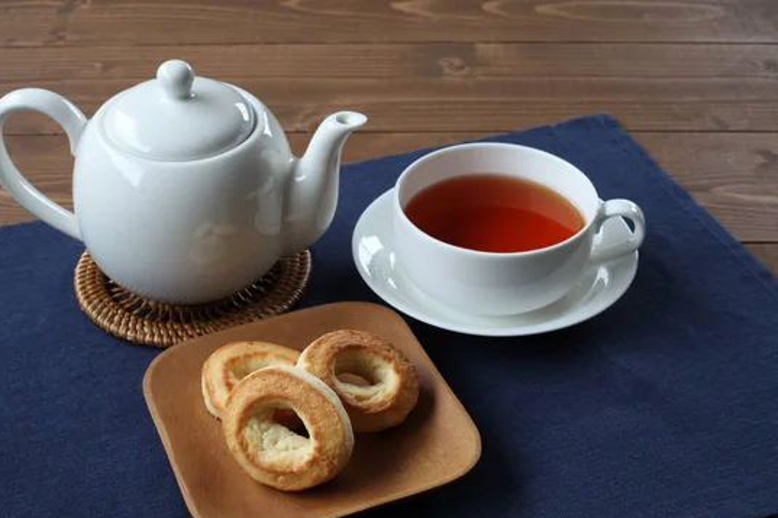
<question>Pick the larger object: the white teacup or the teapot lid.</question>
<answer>The white teacup is bigger in reality.</answer>
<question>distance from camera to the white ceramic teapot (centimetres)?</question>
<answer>It's roughly 74.6cm from the lens.</answer>
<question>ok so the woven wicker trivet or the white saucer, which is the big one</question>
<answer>It'd be the white saucer.</answer>
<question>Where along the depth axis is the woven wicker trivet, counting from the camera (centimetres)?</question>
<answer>Somewhere near 82.1cm.</answer>
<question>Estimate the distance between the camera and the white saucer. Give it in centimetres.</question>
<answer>The depth is 79.3cm.</answer>
